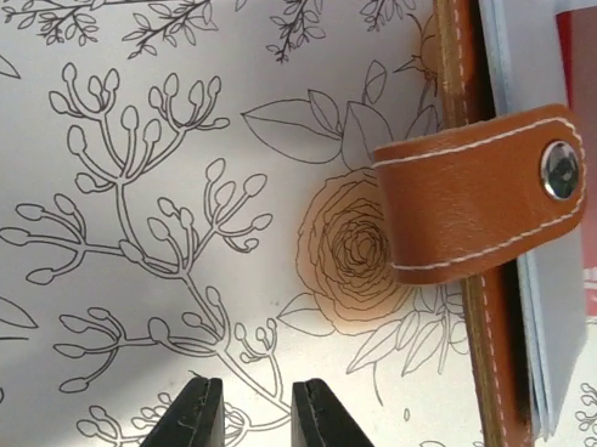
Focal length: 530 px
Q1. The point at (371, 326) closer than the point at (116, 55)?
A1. no

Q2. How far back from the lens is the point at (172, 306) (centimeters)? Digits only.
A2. 11

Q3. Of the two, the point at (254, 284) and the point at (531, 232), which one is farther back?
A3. point at (254, 284)

